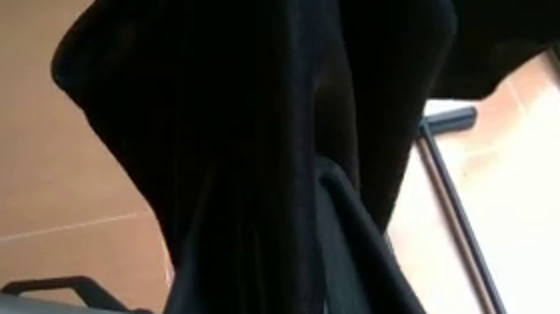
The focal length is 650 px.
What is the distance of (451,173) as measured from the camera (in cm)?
131.9

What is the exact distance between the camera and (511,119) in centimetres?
138.5

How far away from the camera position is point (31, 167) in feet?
4.516

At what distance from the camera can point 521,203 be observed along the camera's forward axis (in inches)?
50.13

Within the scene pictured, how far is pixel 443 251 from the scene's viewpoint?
1.219 metres

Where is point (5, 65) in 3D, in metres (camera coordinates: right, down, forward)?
(-0.668, -0.224, 1.541)

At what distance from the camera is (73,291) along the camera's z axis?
104.4cm

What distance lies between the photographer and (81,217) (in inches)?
51.32

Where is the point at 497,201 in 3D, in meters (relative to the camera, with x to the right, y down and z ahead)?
(0.415, 0.087, 1.279)

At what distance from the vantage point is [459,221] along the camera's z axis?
1.249 m

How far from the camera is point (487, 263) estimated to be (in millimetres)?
1198

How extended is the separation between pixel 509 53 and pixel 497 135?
2.286 feet

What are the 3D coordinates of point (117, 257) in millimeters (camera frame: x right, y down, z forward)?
(-321, 198, 1252)
